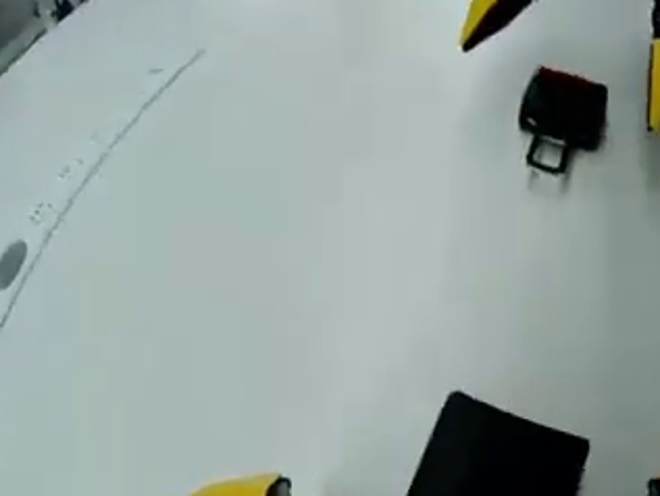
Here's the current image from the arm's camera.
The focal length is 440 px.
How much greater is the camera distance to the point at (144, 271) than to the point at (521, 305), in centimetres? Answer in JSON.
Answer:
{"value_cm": 5.8}
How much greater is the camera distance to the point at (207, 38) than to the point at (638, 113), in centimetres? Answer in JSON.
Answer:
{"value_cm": 17.5}
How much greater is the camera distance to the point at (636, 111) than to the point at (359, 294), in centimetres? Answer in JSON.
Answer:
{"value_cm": 4.3}
